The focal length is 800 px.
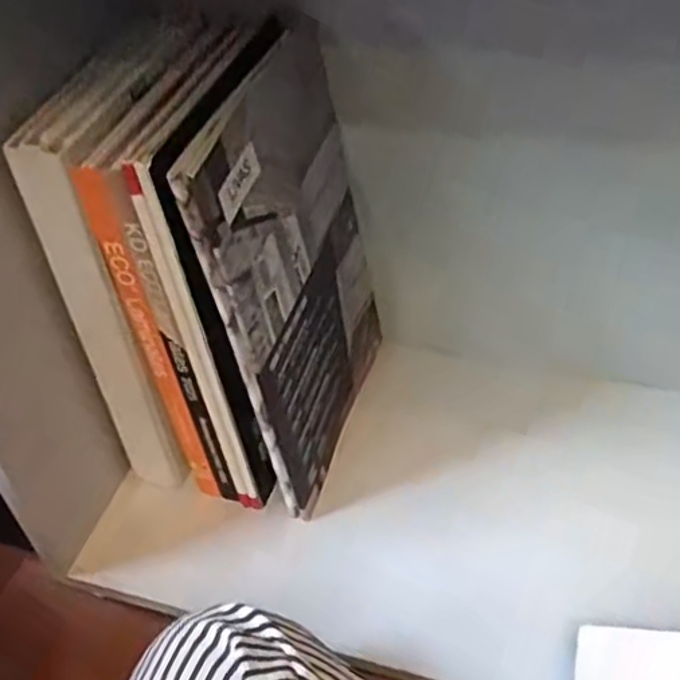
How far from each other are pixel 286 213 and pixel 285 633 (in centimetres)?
29.6

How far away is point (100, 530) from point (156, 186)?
1.186 ft

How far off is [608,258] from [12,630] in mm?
666

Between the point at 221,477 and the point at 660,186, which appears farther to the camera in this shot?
the point at 660,186

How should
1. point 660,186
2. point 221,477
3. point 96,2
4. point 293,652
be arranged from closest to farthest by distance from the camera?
point 293,652, point 96,2, point 221,477, point 660,186

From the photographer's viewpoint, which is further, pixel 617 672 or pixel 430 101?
pixel 430 101

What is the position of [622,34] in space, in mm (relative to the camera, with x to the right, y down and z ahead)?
(257, -278, 733)

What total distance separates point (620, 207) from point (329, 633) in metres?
0.481

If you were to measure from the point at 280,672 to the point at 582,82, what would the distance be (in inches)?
23.04

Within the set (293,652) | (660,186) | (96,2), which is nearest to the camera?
(293,652)

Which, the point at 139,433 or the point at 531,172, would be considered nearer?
the point at 139,433

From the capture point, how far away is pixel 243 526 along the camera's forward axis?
69.6 cm

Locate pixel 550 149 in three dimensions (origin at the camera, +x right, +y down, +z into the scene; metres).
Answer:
(0.202, -0.183, 0.774)

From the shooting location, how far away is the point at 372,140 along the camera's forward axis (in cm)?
74.2

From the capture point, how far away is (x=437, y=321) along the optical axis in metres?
0.791

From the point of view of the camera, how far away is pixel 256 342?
55.6cm

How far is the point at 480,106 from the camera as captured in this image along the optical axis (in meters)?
0.759

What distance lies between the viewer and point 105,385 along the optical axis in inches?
26.45

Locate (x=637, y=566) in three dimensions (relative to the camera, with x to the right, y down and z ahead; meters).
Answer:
(0.266, 0.202, 0.716)

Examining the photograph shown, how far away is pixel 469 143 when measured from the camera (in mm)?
769

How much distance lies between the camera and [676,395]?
75.5 centimetres

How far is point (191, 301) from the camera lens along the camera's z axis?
1.775 ft

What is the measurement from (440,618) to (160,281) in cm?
38.0
